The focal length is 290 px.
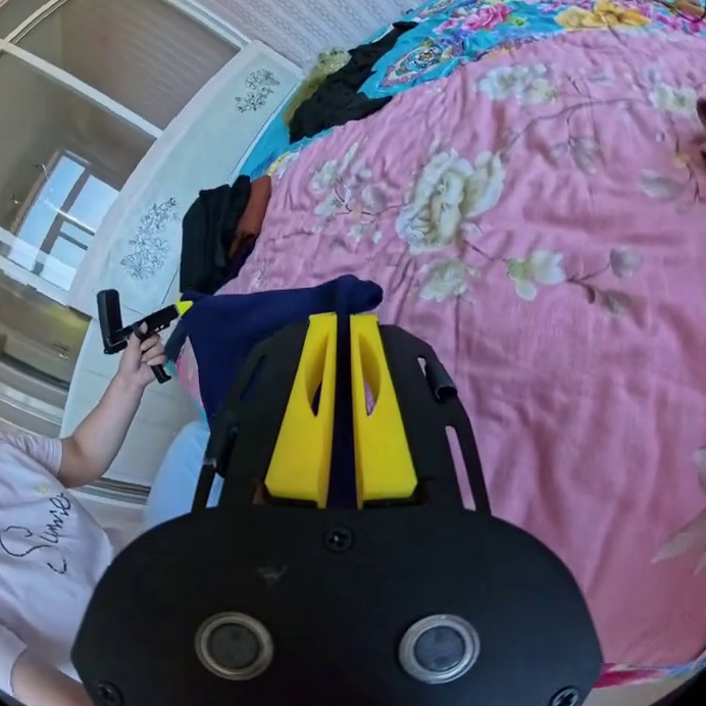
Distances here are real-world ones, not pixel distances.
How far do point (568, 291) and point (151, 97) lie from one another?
198.5cm

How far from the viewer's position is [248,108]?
116.5 cm

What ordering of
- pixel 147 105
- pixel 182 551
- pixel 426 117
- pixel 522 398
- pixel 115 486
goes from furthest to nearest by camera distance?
pixel 115 486, pixel 147 105, pixel 426 117, pixel 522 398, pixel 182 551

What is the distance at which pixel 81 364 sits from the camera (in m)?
1.048

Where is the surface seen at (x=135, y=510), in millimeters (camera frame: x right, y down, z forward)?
(-1232, 971, 1249)

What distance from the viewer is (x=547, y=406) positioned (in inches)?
7.77

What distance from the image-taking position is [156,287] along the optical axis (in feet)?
3.677

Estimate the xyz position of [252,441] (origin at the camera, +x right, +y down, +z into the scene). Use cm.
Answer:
(-2.6, 2.3, 7.1)

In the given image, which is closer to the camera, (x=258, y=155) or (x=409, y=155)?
(x=409, y=155)

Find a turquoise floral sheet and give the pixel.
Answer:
(502, 13)

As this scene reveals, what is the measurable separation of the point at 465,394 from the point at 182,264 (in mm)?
858

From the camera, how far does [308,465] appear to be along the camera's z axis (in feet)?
0.219

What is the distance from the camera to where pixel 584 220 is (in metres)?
0.203

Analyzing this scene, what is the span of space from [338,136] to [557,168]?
1.984 feet

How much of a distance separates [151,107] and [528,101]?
70.80 inches

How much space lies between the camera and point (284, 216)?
63.0 centimetres

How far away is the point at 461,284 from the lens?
0.910ft

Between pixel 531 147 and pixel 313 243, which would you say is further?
pixel 313 243
